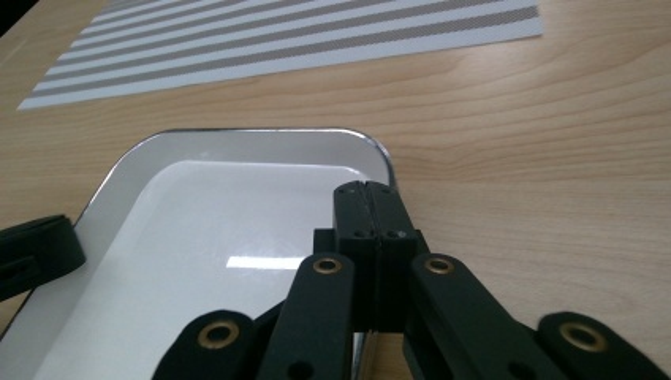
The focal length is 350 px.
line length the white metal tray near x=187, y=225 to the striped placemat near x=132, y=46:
24.9 cm
